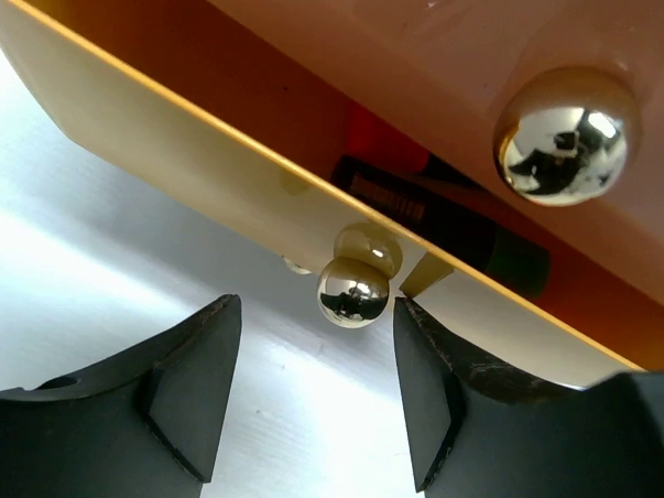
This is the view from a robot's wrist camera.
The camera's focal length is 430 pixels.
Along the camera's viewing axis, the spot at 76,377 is 3 inches out.
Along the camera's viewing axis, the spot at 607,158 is 3 inches out.
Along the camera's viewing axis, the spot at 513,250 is 6 inches out.
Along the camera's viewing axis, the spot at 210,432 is 4 inches out.
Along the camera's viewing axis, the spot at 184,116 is 4 inches out.
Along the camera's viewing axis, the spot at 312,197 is 5 inches out.
